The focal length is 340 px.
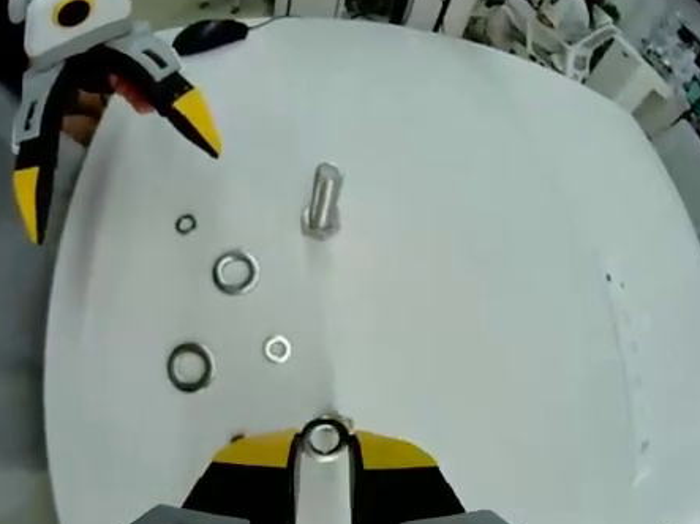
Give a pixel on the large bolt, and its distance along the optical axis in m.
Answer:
[321, 199], 0.231 m

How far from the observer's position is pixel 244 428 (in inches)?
7.73

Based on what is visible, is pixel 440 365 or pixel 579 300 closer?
pixel 440 365

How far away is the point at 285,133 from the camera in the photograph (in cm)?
31.1

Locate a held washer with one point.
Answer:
(324,439)

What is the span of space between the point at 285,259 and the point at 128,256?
0.429 feet

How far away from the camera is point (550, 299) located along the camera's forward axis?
0.953 feet

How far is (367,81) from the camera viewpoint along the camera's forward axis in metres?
0.376

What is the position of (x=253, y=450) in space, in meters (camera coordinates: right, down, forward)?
(-0.026, 0.054, 0.082)

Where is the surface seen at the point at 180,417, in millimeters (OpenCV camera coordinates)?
(-114, 106, 190)

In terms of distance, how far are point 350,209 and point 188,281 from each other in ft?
0.475

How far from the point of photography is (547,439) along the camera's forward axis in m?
0.230

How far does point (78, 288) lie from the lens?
20.9 centimetres

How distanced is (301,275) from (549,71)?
72.2 centimetres

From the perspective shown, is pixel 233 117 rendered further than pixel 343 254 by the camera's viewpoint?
Yes

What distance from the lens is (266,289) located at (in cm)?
24.1

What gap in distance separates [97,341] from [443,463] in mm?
279

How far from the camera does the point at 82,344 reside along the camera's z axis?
0.192 metres

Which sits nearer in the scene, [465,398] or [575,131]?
[465,398]
